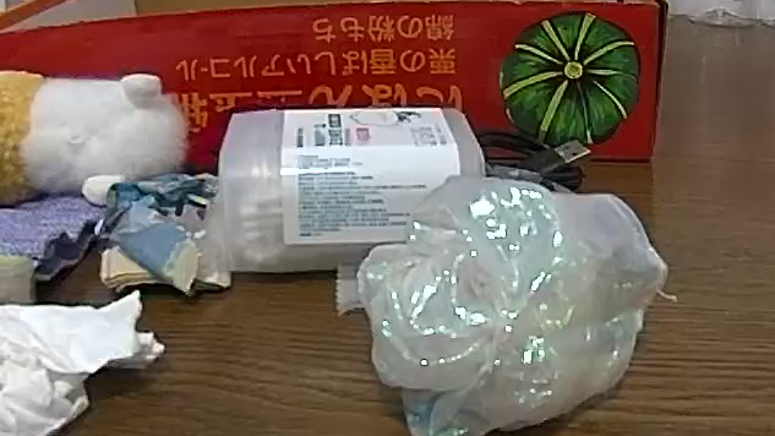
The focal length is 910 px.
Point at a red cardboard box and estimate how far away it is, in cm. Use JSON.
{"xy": [342, 76], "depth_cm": 37.2}
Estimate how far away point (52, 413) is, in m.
0.221
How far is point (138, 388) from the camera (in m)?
0.244
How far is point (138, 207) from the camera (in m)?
0.293
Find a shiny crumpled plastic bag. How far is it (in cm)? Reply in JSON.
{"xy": [507, 311], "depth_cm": 19.2}
